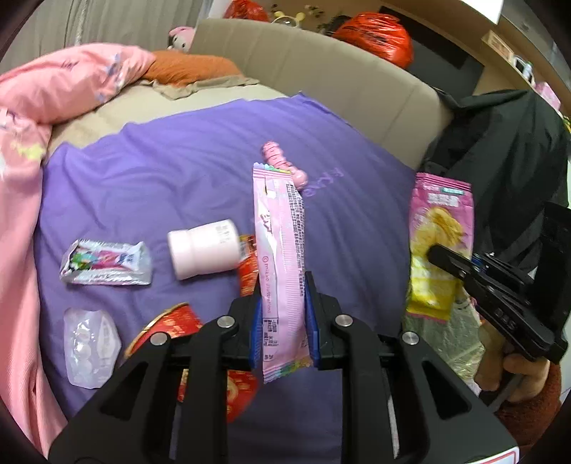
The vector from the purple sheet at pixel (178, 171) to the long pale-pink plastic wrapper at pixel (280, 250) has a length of 272 mm.
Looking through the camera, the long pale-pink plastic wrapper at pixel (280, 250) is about 106 mm away.
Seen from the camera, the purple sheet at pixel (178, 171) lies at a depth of 302 mm.
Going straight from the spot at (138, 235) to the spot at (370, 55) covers 950 mm.
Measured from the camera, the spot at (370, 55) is 612 mm away.
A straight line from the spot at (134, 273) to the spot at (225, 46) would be 1244 mm long.
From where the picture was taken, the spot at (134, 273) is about 175 mm away.
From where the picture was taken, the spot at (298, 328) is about 99 mm away.
